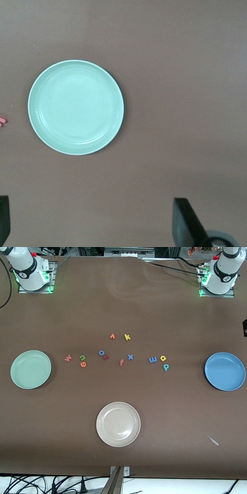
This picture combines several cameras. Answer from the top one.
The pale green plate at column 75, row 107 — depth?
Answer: 23.3 inches
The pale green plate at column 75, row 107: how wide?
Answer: 7.9 inches
